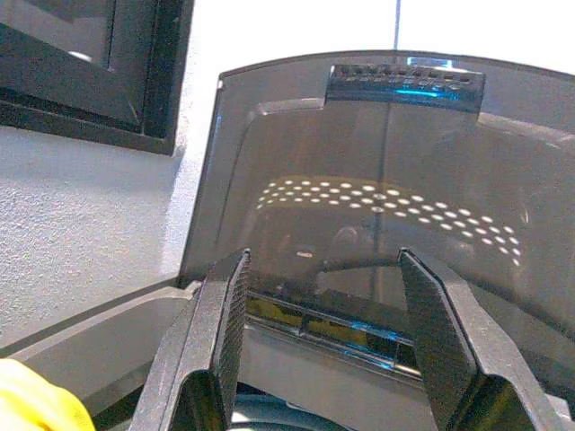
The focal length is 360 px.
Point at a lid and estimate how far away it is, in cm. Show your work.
Pixel: (336, 166)
Endpoints: (379, 328), (435, 54)
Apparent span = √((435 − 379)² + (328 − 54)²) = 280 px
Actual span ≈ 28.8 cm
Distance from the camera = focal length × actual span / apparent span = 360 × 28.8 / 280 = 37.0 cm
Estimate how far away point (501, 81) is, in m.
0.346
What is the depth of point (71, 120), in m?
0.447
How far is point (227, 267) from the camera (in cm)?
9.7
